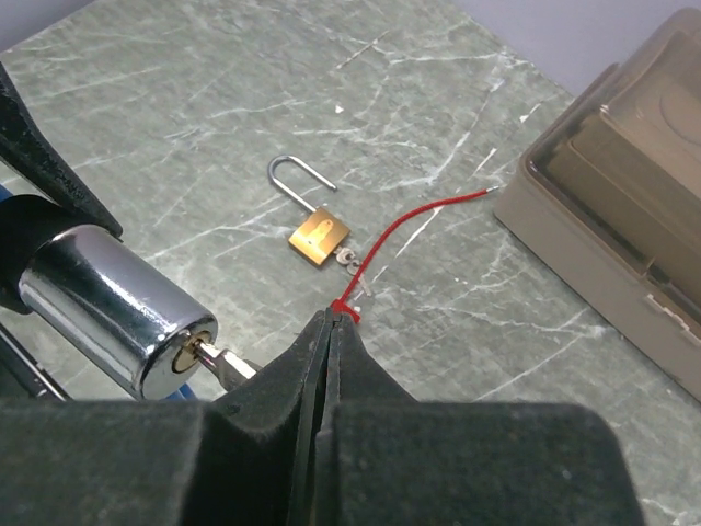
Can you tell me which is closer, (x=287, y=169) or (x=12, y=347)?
(x=12, y=347)

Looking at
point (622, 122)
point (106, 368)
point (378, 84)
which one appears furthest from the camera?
point (378, 84)

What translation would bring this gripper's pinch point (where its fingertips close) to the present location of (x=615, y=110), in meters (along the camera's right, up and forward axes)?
(0.231, 0.148, 0.252)

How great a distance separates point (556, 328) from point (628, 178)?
19.4cm

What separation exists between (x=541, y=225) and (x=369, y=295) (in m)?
0.202

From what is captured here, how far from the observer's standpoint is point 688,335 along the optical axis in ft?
1.484

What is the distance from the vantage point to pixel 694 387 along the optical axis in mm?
518

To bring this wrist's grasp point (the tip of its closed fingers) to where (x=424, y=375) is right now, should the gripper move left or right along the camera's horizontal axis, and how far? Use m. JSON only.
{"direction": "right", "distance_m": 0.084}

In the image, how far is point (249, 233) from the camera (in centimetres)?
52.7

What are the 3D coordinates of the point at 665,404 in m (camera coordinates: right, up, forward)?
(0.356, -0.160, 0.533)

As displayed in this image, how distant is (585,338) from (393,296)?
22.9 centimetres

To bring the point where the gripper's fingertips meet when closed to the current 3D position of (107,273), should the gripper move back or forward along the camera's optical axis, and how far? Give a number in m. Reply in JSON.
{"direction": "back", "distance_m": 0.043}

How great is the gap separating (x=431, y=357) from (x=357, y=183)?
0.721 feet

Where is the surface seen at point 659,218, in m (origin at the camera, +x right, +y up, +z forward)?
(0.280, 0.040, 0.426)

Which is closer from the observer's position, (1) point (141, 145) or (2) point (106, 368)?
(2) point (106, 368)

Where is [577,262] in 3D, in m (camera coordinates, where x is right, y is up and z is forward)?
(0.248, 0.001, 0.516)

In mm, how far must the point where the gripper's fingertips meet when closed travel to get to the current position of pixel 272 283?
371

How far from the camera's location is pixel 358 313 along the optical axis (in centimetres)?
51.4

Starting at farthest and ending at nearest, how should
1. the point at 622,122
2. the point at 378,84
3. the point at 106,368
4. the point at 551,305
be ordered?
1. the point at 378,84
2. the point at 551,305
3. the point at 622,122
4. the point at 106,368

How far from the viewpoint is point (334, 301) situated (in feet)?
1.647

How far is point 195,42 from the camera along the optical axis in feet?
1.983

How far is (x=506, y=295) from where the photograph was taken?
0.549 metres

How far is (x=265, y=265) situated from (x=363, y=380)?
44.1cm

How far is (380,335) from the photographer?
51.1cm

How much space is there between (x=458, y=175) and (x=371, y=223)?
5.24 inches

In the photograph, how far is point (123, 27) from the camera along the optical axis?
59.5cm

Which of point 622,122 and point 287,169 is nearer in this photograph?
point 622,122
